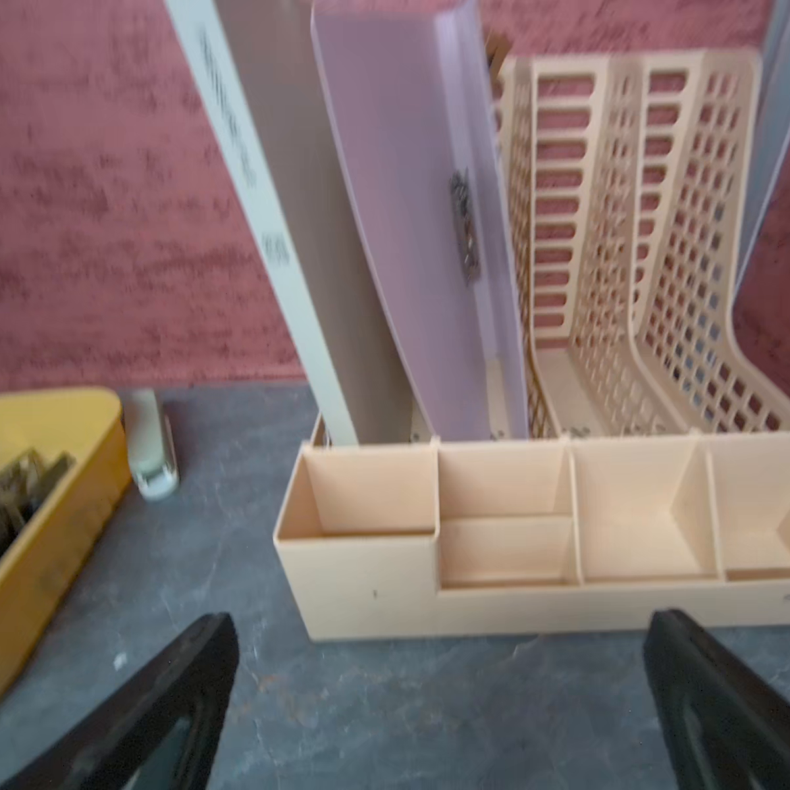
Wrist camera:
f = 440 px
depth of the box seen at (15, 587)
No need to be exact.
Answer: around 26 centimeters
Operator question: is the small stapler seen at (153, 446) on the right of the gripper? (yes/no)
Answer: no
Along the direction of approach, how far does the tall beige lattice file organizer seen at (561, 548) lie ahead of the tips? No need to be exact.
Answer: around 14 centimeters
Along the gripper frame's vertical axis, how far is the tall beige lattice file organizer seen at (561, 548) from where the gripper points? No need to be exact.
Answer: 11 centimeters down
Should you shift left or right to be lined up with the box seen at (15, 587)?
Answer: left
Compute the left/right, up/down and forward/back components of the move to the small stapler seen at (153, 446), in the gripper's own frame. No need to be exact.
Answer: 24 centimeters left, 12 centimeters down and 25 centimeters forward
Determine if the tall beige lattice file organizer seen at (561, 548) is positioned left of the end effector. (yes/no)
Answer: no
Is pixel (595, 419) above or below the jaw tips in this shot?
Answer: above
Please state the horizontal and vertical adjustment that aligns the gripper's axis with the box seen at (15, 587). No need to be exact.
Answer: 24 centimeters left and 12 centimeters down
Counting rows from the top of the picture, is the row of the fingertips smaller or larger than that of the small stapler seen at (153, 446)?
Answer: larger
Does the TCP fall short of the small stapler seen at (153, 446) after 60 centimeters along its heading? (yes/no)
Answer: no
